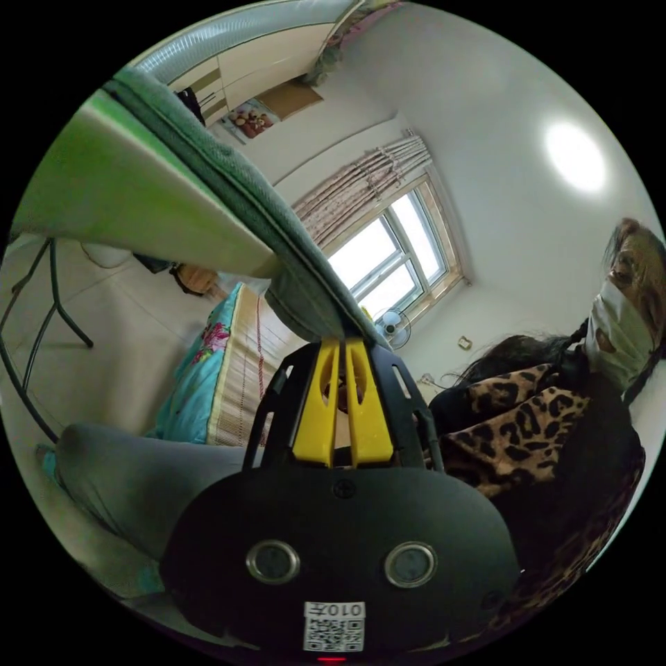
Operator: If I'm looking through this camera, how far away is point (492,240)?
Robot: 1.96 m from the camera.
Operator: Which is at less depth: point (164,306) or point (426,273)?
Robot: Closer: point (164,306)
Operator: Which is farther out, point (397,302) or point (462,340)?
Robot: It would be point (397,302).
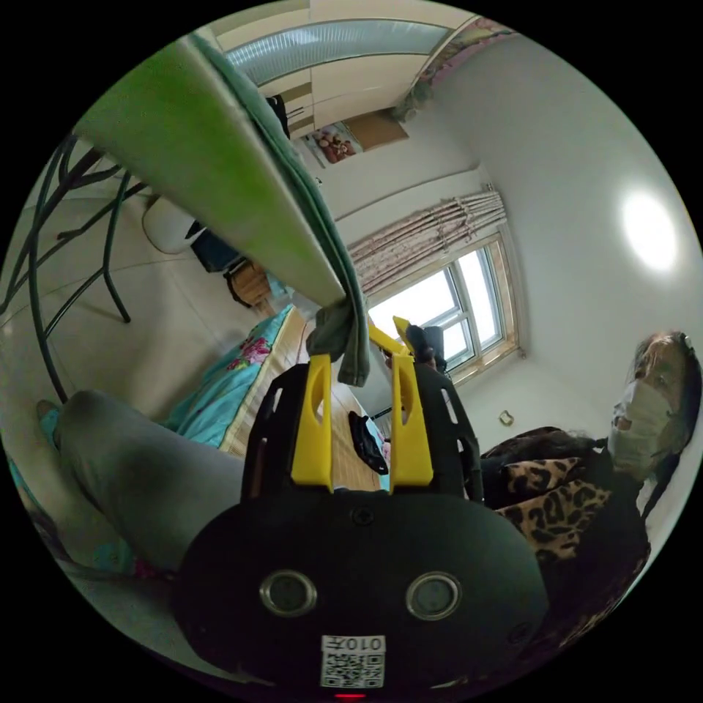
Operator: If I'm looking through this camera, how far away is point (398,186)?
Robot: 1.78 m from the camera.
Operator: Which is at less depth: point (363,215) or point (209,283)?
Robot: Closer: point (209,283)
Operator: Which is farther out, point (458,275) or point (457,315)?
Robot: It would be point (457,315).
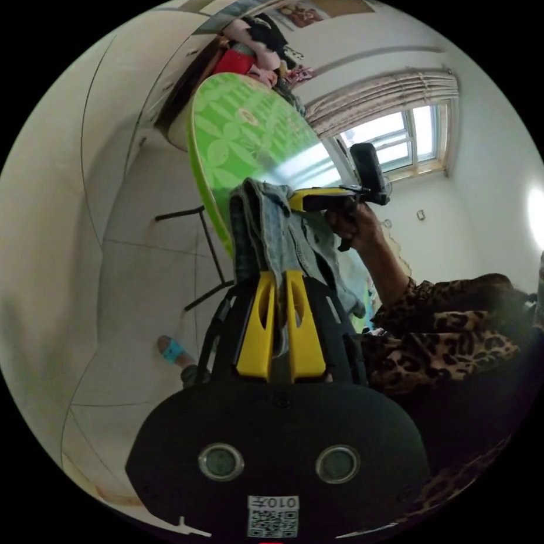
Operator: If I'm looking through this camera, how far away is point (135,305)?
Robot: 0.71 m from the camera.
Operator: Which is at less depth: point (313,144) or point (166,326)?
Robot: Closer: point (313,144)
Operator: Which is farther out, point (312,137) or point (197,274)?
Robot: It would be point (197,274).
